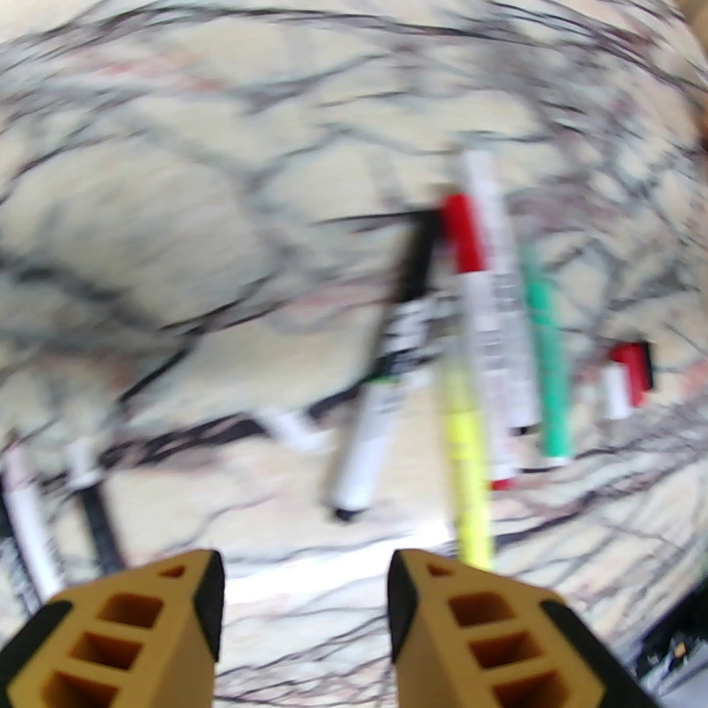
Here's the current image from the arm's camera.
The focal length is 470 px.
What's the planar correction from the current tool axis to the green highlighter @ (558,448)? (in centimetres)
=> right 14.0 and down 6.3
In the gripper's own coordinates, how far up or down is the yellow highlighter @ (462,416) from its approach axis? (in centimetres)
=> down 3.9
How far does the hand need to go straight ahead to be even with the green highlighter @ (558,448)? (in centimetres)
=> 9.4
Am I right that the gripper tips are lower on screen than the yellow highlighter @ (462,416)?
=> yes
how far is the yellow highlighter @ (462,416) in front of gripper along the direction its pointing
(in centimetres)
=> 9.7
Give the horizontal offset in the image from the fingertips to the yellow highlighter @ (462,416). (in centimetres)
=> right 7.9
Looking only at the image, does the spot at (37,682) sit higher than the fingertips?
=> no
